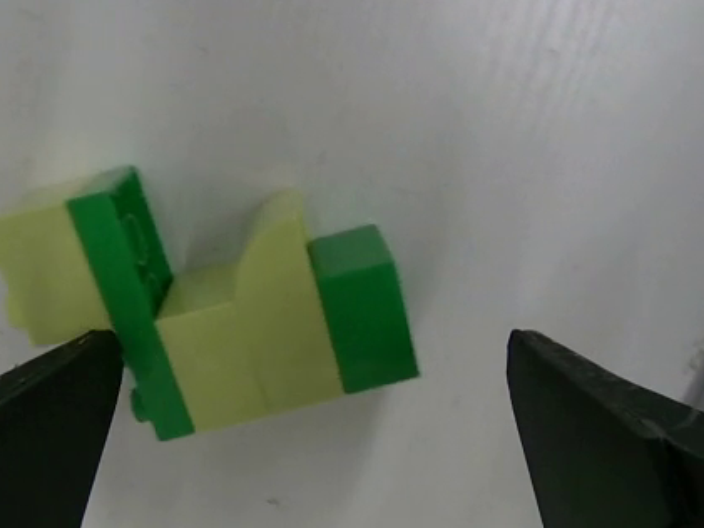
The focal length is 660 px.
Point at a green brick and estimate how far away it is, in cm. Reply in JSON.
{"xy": [353, 263], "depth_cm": 15.5}
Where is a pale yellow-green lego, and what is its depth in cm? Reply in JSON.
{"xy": [241, 326], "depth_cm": 15.3}
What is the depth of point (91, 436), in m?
0.135
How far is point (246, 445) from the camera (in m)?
0.200
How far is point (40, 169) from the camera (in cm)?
16.7
